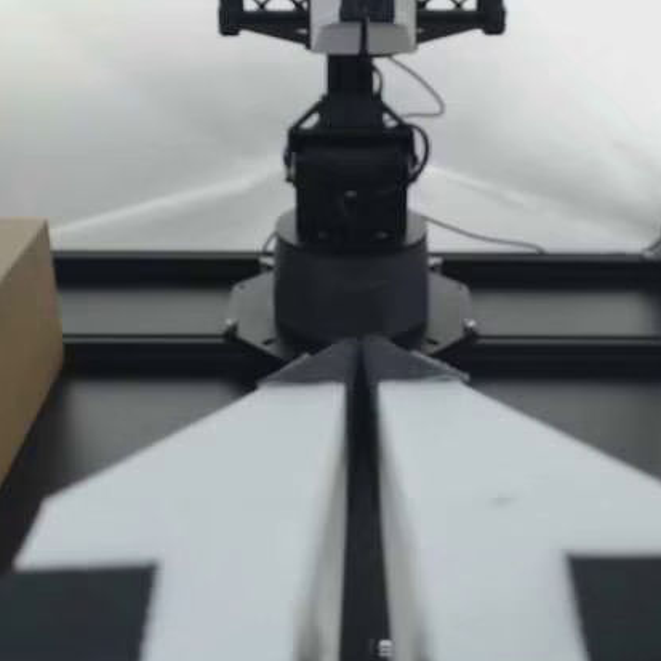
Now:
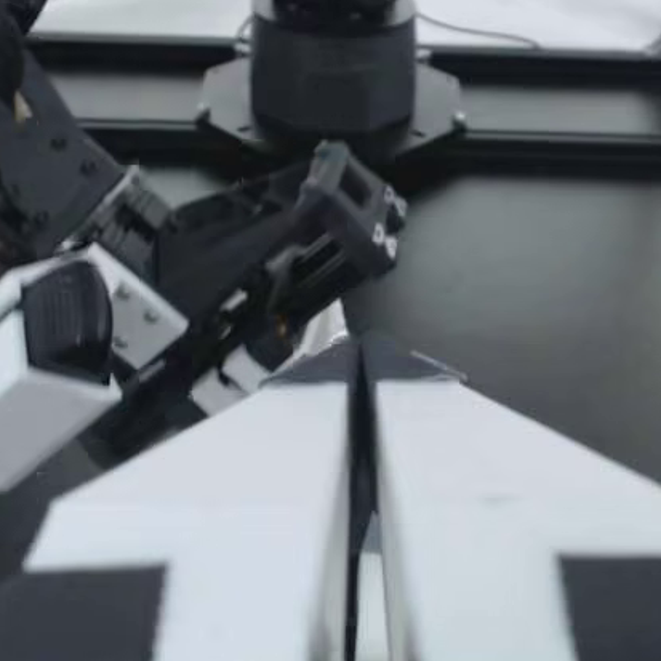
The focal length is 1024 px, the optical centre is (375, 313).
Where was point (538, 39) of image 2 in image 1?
[543, 244]
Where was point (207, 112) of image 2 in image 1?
[234, 326]
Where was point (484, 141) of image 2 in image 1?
[495, 346]
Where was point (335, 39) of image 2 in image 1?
[352, 259]
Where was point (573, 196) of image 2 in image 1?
[582, 397]
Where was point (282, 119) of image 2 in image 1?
[304, 331]
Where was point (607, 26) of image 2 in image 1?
[607, 230]
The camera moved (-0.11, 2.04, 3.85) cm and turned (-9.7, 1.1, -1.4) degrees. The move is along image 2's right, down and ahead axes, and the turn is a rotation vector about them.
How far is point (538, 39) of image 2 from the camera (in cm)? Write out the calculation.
In image 1: (543, 244)
Lens distortion: small
Corrected for the turn = (543, 244) rotated by (9.7, -1.1, 1.4) degrees = (531, 71)
Disparity in y = 71 - 39 = 32 px
Pixels from centre = 71 - 313 = -242 px
Depth = (focal length × move down - pixels from centre × move ahead) / disparity = (1024 × 2.04 - (-242) × 3.85) / 32 = (2088.96 - (-931.7)) / 32 = 3020.66 / 32 = 94.4 cm
